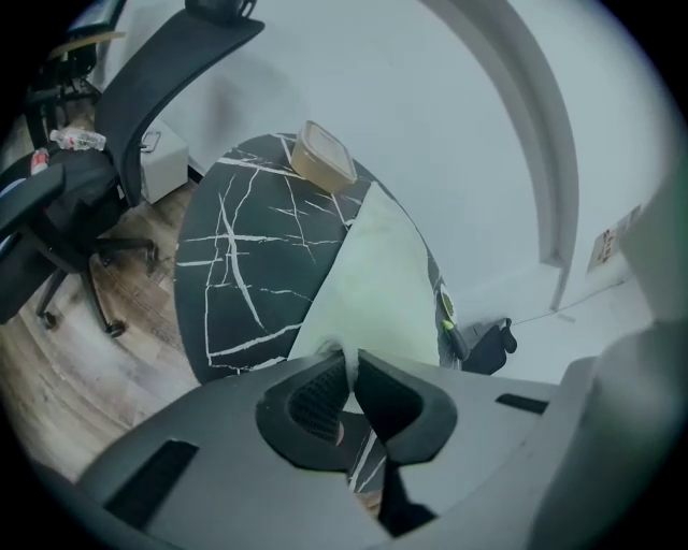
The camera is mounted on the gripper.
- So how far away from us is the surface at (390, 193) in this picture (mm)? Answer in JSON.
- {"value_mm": 627}
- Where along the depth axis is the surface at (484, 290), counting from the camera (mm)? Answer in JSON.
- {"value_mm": 1002}
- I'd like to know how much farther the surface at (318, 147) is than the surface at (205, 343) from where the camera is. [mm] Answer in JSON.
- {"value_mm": 143}
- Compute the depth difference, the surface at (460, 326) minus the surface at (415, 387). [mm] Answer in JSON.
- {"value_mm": 1203}
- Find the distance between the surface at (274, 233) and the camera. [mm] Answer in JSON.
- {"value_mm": 164}
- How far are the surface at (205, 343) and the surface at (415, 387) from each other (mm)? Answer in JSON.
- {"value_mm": 130}
